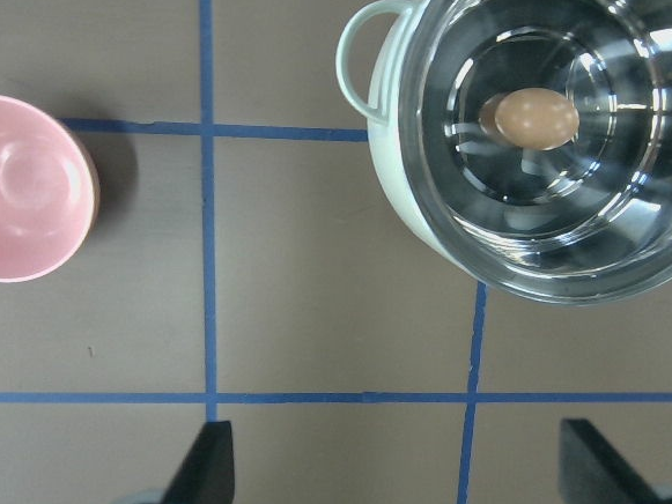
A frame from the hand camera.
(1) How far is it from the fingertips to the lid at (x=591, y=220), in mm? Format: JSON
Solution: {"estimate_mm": 296}
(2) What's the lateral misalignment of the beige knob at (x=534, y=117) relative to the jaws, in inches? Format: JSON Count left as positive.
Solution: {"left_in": -4.3}
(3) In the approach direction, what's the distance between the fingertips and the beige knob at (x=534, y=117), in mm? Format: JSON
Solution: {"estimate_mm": 207}
